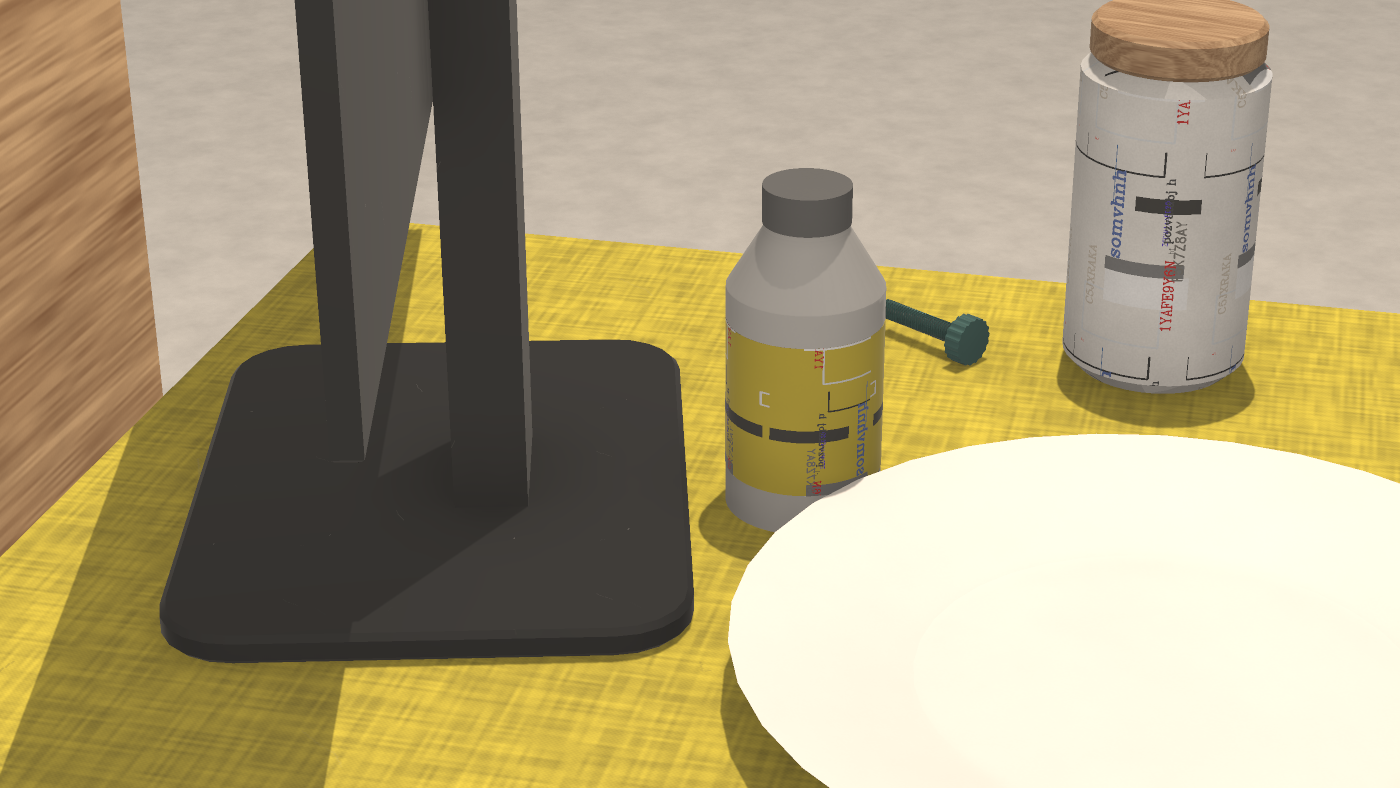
| the jar at 1166,192 / the bottle at 802,353 distance (inches) | 6.8 |
| farther one between the bottle at 802,353 and the bolt at 955,334 | bolt |
| distance from camera to the monitor at 413,520 (inches) | 32.9 |
| closer to viewer the jar at 1166,192 vs the spot at 1257,2 | jar at 1166,192 |
| the spot at 54,187 vs the spot at 1049,706 farther | spot at 54,187 |
| the spot at 570,618 camera distance (inches) | 30.6 |
